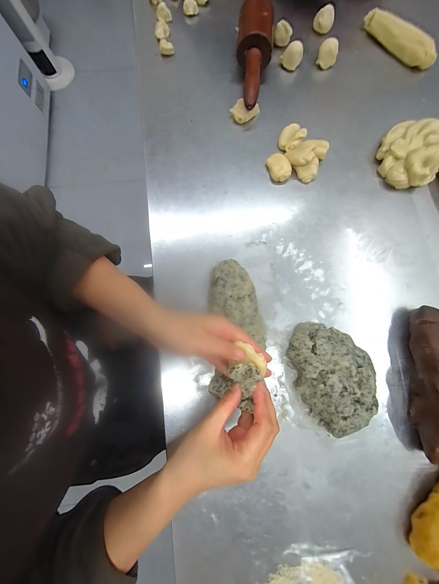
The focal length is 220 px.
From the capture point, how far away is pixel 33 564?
0.602 feet

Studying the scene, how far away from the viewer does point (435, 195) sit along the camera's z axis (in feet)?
1.249

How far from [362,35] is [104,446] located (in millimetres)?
857

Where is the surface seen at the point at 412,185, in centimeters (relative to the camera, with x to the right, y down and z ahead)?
(31.7, -17.7, 36.8)

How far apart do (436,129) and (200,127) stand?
1.263 ft

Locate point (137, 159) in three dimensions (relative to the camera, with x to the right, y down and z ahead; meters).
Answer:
(-0.471, -0.762, 1.281)

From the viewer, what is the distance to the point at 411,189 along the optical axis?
378 mm

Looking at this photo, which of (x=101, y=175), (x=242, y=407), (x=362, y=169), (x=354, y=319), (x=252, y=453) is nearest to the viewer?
(x=252, y=453)

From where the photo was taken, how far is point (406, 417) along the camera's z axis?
31.9 centimetres

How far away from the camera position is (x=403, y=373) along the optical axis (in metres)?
0.327

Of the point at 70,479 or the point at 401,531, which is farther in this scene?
the point at 401,531

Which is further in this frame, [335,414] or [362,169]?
[362,169]

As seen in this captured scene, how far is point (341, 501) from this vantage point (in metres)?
0.301

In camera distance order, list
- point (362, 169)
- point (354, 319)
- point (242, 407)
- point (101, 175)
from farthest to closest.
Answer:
point (101, 175)
point (362, 169)
point (354, 319)
point (242, 407)

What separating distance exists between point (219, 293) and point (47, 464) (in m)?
0.245

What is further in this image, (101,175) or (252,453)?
(101,175)

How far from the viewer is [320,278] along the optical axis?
0.351 meters

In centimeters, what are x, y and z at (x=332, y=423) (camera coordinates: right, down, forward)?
(14.9, 17.4, 29.5)

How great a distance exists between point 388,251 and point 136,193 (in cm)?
129.4

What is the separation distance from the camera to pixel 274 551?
289 mm

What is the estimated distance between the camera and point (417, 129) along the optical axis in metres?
0.366

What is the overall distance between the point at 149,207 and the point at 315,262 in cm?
28.6

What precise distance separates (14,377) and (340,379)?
33.9 centimetres
